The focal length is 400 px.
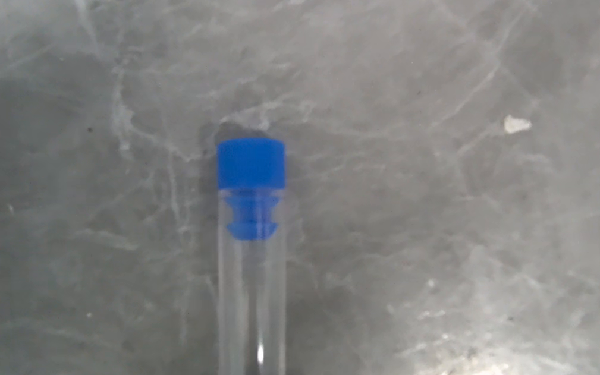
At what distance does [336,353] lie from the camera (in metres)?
0.094

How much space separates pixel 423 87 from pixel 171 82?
0.060 metres

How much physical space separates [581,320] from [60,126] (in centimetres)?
13.2

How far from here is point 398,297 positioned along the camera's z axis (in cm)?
9.5

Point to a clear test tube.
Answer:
[251, 322]

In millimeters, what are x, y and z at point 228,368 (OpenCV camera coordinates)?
(-17, 41, 93)

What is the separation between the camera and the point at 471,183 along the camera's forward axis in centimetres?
9.6

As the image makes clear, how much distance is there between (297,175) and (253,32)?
0.034 m

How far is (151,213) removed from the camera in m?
0.095

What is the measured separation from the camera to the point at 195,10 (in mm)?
98

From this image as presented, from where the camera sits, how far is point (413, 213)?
0.096 m

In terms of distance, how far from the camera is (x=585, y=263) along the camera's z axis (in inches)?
3.77

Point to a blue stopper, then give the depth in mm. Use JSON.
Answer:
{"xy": [251, 165], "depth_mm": 86}

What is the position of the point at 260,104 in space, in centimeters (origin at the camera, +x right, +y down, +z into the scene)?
(-1.0, -1.8, 9.7)

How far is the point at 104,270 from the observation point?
0.094 metres
